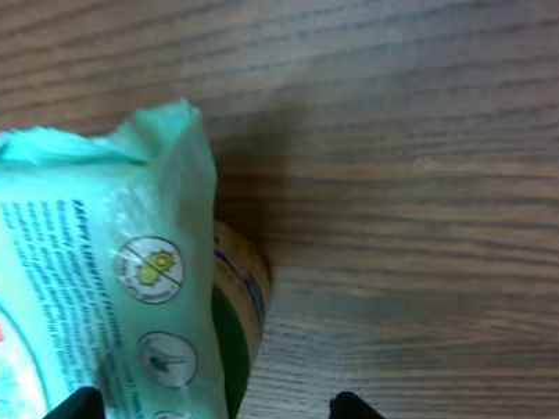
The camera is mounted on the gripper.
Prompt: Suppose a half-photo thumbnail must include the teal packet located at (50, 221). Which half, left or right, should it show?
Response: left

Prompt: If the photo were rotated 180 degrees, which side would the teal packet located at (50, 221) end up on, left or right?
Response: right

